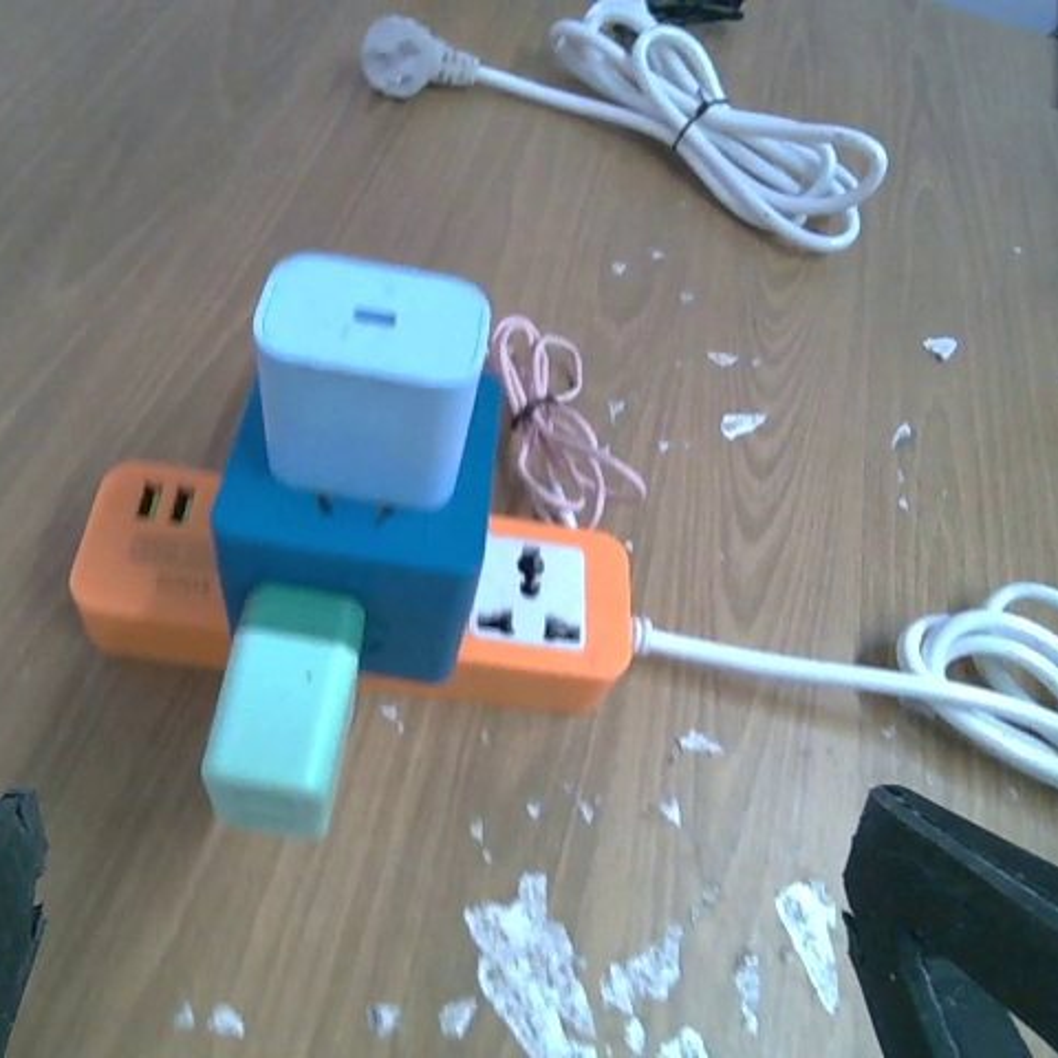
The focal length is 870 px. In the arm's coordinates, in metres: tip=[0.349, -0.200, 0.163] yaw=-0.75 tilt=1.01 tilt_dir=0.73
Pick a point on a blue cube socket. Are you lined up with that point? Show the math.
Blue cube socket: pixel (406, 563)
Where the gripper would land, going straight down: (362, 981)
Offset right in the image ≈ 0.001 m
Offset up in the image ≈ 0.071 m
Image right, in the arm's axes = (cos(yaw), sin(yaw)) = (cos(-0.75), sin(-0.75)) = (0.732, -0.682)
Image up, in the arm's axes = (-sin(yaw), cos(yaw)) = (0.682, 0.732)
Move = offset right × image right + offset up × image up = 0.001 × (0.732, -0.682) + 0.071 × (0.682, 0.732) = (0.049, 0.051) m
Goal = tip + move = (0.349, -0.200) + (0.049, 0.051) = (0.398, -0.149) m
Length of the move = √(0.049² + 0.051²) = 0.071 m
Lined up (within 0.02 m)? 0.071 ≥ 0.02, so no
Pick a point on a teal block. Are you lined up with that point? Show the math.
Teal block: pixel (274, 750)
Where the gripper would land, going straight down: (362, 981)
Offset right in the image ≈ -0.024 m
Offset up in the image ≈ 0.034 m
Image right, in the arm's axes = (cos(yaw), sin(yaw)) = (cos(-0.75), sin(-0.75)) = (0.732, -0.682)
Image up, in the arm's axes = (-sin(yaw), cos(yaw)) = (0.682, 0.732)
Move = offset right × image right + offset up × image up = -0.024 × (0.732, -0.682) + 0.034 × (0.682, 0.732) = (0.006, 0.041) m
Goal = tip + move = (0.349, -0.200) + (0.006, 0.041) = (0.355, -0.159) m
Length of the move = √(0.006² + 0.041²) = 0.041 m
Lined up (within 0.02 m)? 0.041 ≥ 0.02, so no
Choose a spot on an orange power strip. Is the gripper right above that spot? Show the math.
Orange power strip: pixel (146, 594)
Where the gripper would land, going straight down: (362, 981)
Offset right in the image ≈ -0.064 m
Offset up in the image ≈ 0.092 m
Image right, in the arm's axes = (cos(yaw), sin(yaw)) = (cos(-0.75), sin(-0.75)) = (0.732, -0.682)
Image up, in the arm's axes = (-sin(yaw), cos(yaw)) = (0.682, 0.732)
Move = offset right × image right + offset up × image up = -0.064 × (0.732, -0.682) + 0.092 × (0.682, 0.732) = (0.016, 0.111) m
Goal = tip + move = (0.349, -0.200) + (0.016, 0.111) = (0.365, -0.089) m
Length of the move = √(0.016² + 0.111²) = 0.112 m
Lined up (within 0.02 m)? 0.112 ≥ 0.02, so no
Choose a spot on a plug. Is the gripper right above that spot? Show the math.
Plug: pixel (406, 60)
Where the gripper would land, going straight down: (362, 981)
Offset right in the image ≈ 0.005 m
Offset up in the image ≈ 0.385 m
Image right, in the arm's axes = (cos(yaw), sin(yaw)) = (cos(-0.75), sin(-0.75)) = (0.732, -0.682)
Image up, in the arm's axes = (-sin(yaw), cos(yaw)) = (0.682, 0.732)
Move = offset right × image right + offset up × image up = 0.005 × (0.732, -0.682) + 0.385 × (0.682, 0.732) = (0.266, 0.278) m
Goal = tip + move = (0.349, -0.200) + (0.266, 0.278) = (0.615, 0.078) m
Length of the move = √(0.266² + 0.278²) = 0.385 m
Lined up (within 0.02 m)? 0.385 ≥ 0.02, so no
